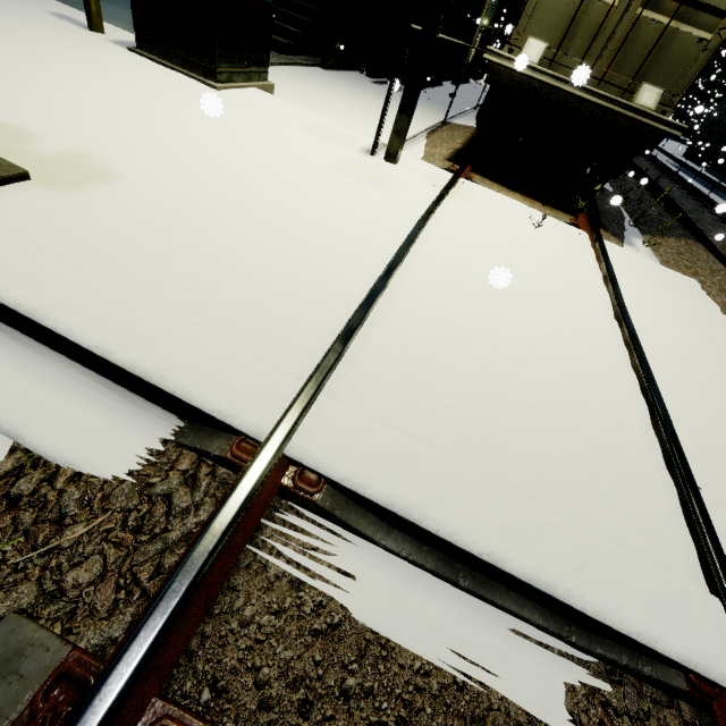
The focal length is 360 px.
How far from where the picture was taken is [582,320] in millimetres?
3256

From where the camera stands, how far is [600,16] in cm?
483

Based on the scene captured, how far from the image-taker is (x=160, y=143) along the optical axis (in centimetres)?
332

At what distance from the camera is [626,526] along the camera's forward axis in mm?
1793

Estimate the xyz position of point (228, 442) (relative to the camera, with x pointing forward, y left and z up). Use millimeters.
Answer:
(1618, 599, -357)

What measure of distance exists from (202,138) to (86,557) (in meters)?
3.88

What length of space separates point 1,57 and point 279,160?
2.99 m

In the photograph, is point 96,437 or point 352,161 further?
point 352,161

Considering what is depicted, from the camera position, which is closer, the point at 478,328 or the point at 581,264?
the point at 478,328

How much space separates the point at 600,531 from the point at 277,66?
10475mm

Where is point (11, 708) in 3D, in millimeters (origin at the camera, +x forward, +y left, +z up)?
(953, 922, -907)

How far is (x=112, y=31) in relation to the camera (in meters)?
5.72

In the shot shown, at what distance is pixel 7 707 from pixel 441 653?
1315mm

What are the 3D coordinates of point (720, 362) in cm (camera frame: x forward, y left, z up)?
(345, -340, 1)

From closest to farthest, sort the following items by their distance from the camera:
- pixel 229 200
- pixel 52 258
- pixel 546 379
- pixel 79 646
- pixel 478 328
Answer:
1. pixel 79 646
2. pixel 52 258
3. pixel 546 379
4. pixel 478 328
5. pixel 229 200

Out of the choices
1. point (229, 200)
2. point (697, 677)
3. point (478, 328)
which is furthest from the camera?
point (229, 200)

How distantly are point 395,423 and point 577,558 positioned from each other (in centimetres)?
96

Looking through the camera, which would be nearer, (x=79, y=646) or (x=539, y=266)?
(x=79, y=646)

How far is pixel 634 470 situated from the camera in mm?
2096

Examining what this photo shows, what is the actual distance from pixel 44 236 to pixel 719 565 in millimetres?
3856

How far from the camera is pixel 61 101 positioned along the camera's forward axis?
11.1 ft

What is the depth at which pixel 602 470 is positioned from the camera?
2.01 meters

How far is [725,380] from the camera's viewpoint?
3.19 metres
